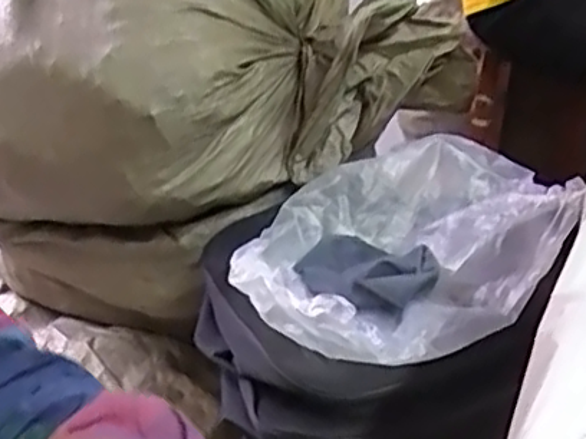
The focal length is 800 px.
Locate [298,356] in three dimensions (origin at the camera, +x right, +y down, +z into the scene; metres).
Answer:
(0.006, 0.153, 0.889)

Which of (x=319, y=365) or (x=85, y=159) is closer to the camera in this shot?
(x=319, y=365)

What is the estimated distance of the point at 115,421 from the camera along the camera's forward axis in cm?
29.5

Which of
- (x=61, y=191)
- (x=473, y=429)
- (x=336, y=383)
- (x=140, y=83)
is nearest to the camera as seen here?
(x=473, y=429)

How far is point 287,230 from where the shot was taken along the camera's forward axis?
3.446 feet

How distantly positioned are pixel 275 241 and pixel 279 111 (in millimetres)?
281

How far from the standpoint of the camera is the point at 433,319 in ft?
2.839

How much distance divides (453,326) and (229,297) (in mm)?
275

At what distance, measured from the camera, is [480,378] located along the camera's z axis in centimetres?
84.9

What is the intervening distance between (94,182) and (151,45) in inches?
8.57

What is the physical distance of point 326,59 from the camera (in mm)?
1252

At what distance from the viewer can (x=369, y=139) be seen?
1.257 m

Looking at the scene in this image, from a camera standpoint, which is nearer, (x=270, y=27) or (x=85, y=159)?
(x=85, y=159)

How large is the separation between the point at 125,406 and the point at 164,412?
0.017 metres

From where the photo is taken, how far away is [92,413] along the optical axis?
0.289 metres

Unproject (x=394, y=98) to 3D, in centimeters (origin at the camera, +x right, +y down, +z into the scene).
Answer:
(15.5, -18.5, 122.2)

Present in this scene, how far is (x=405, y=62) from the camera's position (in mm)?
1220

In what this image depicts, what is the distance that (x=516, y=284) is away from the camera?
0.928 meters

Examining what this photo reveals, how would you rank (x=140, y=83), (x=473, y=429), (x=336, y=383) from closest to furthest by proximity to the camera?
(x=473, y=429), (x=336, y=383), (x=140, y=83)

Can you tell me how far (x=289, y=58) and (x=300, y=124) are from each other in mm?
128

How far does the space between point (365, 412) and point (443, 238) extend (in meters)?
0.290

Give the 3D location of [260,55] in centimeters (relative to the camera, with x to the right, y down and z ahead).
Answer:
(-5.0, -25.4, 123.3)

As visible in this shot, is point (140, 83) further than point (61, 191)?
No
